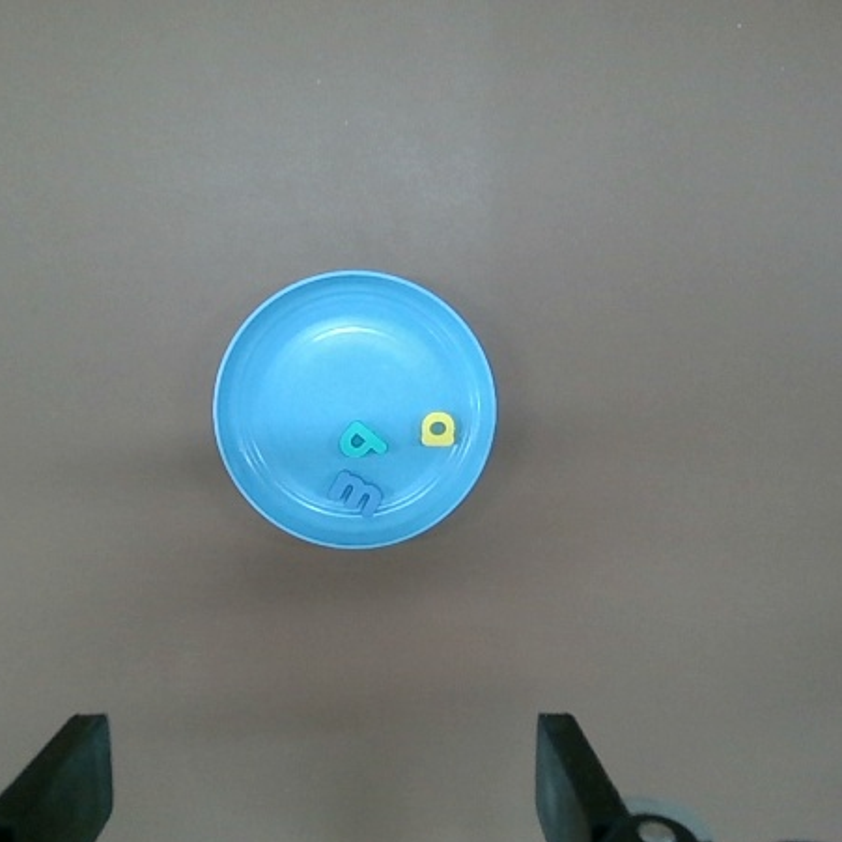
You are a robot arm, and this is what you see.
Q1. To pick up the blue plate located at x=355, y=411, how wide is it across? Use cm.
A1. ~20 centimetres.

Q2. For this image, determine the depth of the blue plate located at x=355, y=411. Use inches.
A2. ~21 inches.

